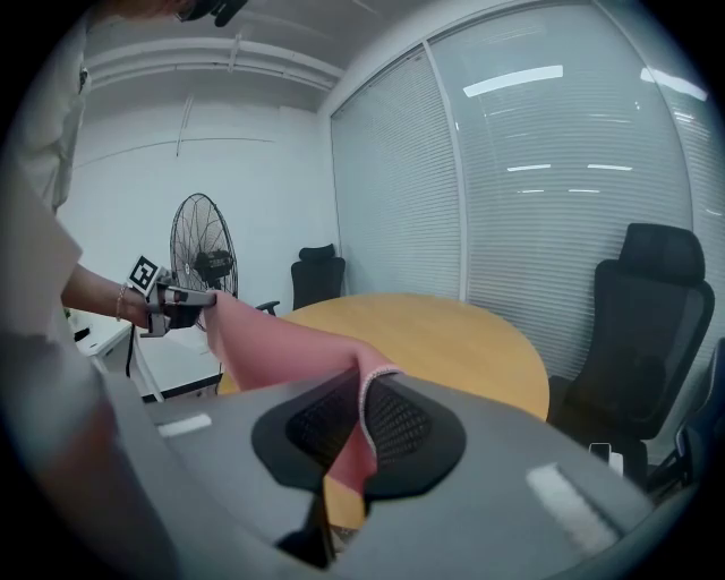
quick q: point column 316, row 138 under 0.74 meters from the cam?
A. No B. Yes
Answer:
A
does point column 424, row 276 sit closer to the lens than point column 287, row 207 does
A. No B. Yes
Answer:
B
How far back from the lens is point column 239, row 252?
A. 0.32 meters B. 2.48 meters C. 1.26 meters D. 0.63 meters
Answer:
C
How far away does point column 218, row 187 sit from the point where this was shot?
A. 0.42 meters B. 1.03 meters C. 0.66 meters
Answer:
B
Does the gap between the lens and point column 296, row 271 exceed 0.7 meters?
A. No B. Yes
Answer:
B
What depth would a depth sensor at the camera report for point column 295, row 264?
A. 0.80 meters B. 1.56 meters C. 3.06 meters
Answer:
B
